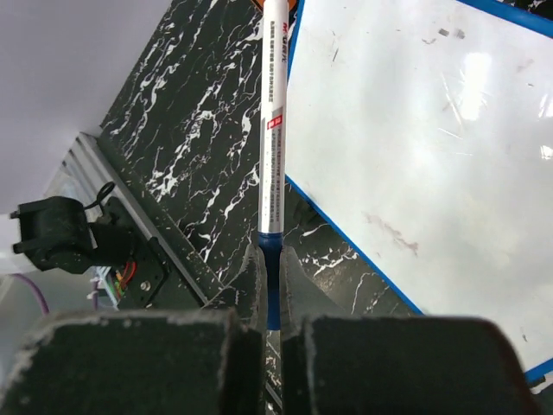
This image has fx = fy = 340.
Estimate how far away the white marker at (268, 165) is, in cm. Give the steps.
Real span ≈ 1.0 cm
Endpoints: (259, 165), (284, 165)
Span in pixels = 284 - 259 = 25 px
Distance from the camera = focal length · real span / span in pixels = 340 · 1.0 / 25 = 13.6 cm
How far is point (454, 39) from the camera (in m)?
0.192
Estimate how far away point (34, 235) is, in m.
0.383
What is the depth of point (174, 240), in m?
0.490
